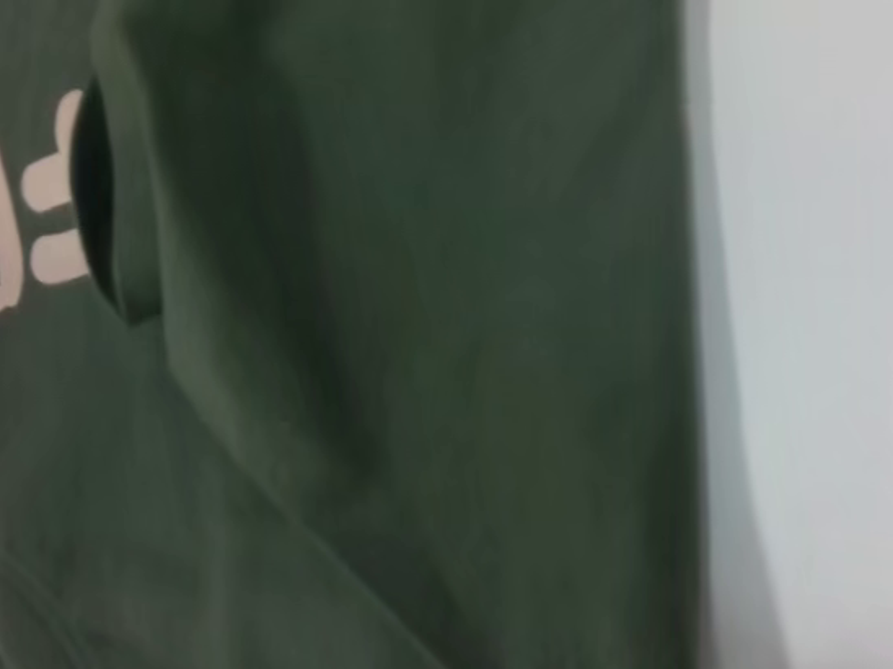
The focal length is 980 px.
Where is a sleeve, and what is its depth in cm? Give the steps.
Location: (395, 220)
Opposite edges: (187, 394), (695, 385)
Size in the image = √((695 - 187)² + (394 - 385)²) = 508 px
True size ≈ 10.8 cm
Depth = focal length · true size / size in the image = 980 · 10.8 / 508 = 20.8 cm
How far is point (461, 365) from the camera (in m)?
0.205
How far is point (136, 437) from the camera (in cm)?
26.3
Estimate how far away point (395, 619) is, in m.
0.208
